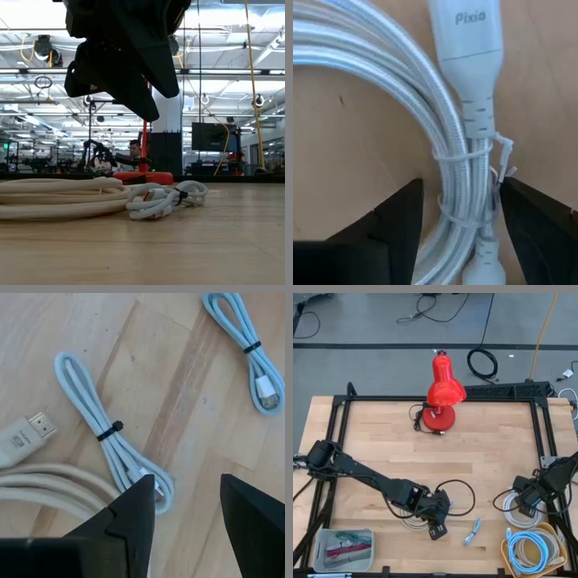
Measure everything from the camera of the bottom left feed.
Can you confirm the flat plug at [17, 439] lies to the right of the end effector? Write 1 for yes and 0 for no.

0

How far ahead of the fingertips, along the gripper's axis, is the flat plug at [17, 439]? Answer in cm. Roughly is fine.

4

